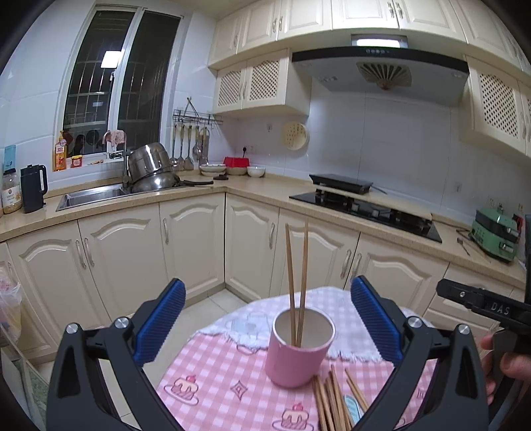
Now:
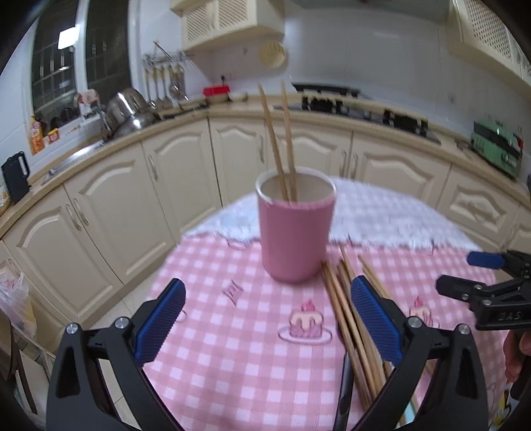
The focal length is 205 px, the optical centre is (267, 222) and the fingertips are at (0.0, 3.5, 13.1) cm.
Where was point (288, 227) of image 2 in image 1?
[293, 359]
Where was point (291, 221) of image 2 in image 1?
[296, 357]
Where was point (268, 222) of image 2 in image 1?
[277, 354]
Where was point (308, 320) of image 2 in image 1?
[297, 416]
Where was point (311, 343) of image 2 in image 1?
out of view
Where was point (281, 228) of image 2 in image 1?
[288, 359]
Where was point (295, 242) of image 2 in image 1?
[296, 367]
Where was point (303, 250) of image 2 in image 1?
[301, 371]
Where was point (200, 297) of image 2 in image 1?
[211, 389]
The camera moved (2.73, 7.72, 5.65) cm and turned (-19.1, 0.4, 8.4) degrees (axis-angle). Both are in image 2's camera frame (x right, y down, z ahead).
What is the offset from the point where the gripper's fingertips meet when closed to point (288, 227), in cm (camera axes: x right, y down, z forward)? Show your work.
In image 1: (293, 359)
Lens distortion: too large to triangulate
Depth: about 18.5 cm
Right of the camera = (x - centre x) * depth / focal length = (288 - 267) * 18.5 / 205 = 1.9 cm
Down from the camera = (y - centre y) * depth / focal length = (227 - 222) * 18.5 / 205 = 0.5 cm
Offset = (right, down, depth) - fingertips = (1.9, 0.5, 18.5) - (0.0, 3.5, 13.1) = (1.9, -3.0, 5.4) cm
Between the fingers? no
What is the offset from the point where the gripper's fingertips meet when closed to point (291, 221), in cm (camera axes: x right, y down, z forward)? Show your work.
In image 1: (296, 357)
Lens distortion: too large to triangulate
Depth: about 17.9 cm
Right of the camera = (x - centre x) * depth / focal length = (291 - 267) * 17.9 / 205 = 2.1 cm
Down from the camera = (y - centre y) * depth / focal length = (221 - 222) * 17.9 / 205 = -0.1 cm
Offset = (right, down, depth) - fingertips = (2.1, -0.1, 17.9) - (0.0, 3.5, 13.1) = (2.1, -3.6, 4.8) cm
Between the fingers? no
